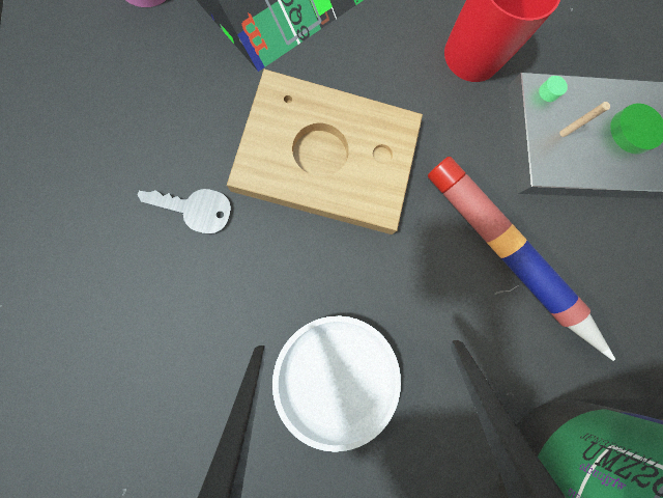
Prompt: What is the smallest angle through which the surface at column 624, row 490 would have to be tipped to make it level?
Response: 88°.

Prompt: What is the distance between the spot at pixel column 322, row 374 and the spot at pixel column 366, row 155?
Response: 11.6 cm.

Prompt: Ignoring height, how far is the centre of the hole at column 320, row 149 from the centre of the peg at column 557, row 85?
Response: 13.8 cm.

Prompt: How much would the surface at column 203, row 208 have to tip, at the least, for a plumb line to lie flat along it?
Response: 90°.

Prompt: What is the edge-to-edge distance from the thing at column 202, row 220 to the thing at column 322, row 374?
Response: 6.5 cm.

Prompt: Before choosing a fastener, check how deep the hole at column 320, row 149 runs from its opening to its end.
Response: 0.8 cm.

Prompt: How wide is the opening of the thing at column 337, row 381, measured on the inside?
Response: 5.6 cm.

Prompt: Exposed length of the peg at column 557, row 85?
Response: 0.7 cm.

